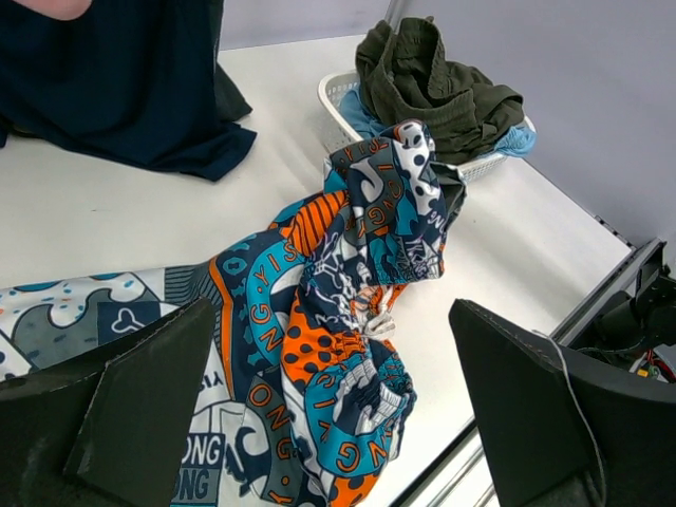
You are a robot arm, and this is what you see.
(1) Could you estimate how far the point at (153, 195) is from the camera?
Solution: That's 50 centimeters.
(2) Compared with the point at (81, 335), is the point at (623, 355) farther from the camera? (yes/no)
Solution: yes
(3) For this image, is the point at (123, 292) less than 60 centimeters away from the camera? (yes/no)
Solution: yes
